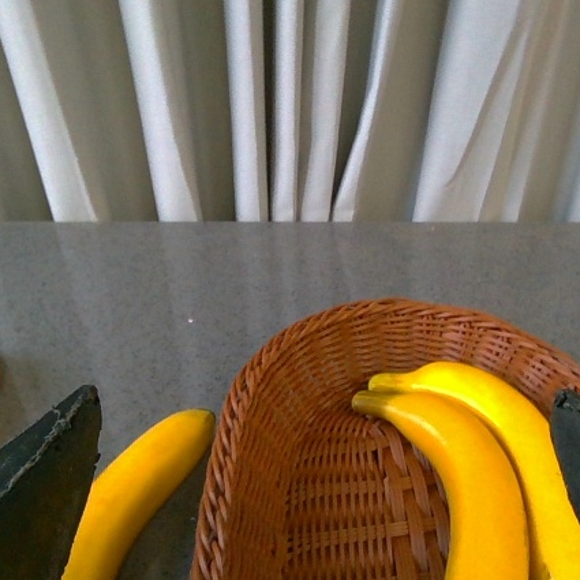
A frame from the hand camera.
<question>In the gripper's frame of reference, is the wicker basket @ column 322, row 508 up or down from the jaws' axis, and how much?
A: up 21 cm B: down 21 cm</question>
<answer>B</answer>
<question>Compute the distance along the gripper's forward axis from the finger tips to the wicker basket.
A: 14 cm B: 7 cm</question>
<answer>A</answer>
